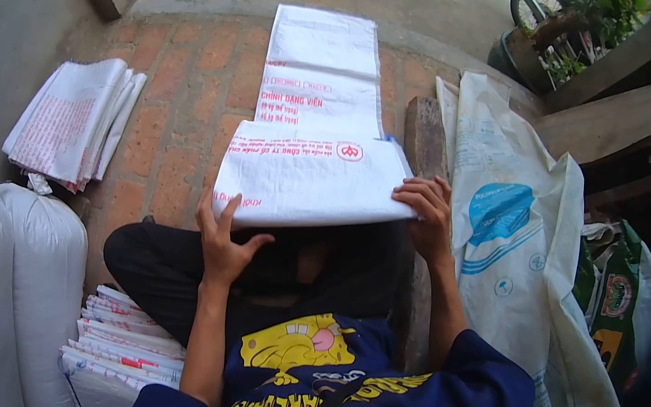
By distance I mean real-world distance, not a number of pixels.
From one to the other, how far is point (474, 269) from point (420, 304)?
0.147 meters

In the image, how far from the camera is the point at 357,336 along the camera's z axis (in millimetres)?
423

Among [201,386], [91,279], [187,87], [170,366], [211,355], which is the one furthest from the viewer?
[187,87]

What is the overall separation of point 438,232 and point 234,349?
38.4 centimetres

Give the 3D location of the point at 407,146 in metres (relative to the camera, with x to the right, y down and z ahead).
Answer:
(0.220, -0.146, 0.704)

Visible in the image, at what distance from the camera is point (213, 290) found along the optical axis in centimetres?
40.9

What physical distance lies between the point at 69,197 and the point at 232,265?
0.476 m

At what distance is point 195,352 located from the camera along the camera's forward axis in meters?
0.374

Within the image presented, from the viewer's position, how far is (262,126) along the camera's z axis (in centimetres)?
53.8

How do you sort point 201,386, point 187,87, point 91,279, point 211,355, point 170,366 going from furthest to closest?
point 187,87 → point 91,279 → point 170,366 → point 211,355 → point 201,386

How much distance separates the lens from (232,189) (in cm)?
44.0

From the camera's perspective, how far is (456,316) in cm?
40.1

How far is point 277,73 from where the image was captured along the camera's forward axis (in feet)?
2.260

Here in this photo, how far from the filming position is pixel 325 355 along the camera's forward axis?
0.410 meters

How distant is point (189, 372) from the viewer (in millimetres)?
354

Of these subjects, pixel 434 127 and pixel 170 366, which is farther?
pixel 434 127

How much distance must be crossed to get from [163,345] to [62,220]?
13.25 inches

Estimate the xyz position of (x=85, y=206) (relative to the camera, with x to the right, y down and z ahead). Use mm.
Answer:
(-589, 13, 499)

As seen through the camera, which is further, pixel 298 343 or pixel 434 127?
pixel 434 127

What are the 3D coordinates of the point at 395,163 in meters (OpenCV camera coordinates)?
(0.128, -0.071, 0.493)

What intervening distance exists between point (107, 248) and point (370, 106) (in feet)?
2.342

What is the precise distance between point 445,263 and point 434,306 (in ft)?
0.275

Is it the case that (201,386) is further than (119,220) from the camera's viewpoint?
No
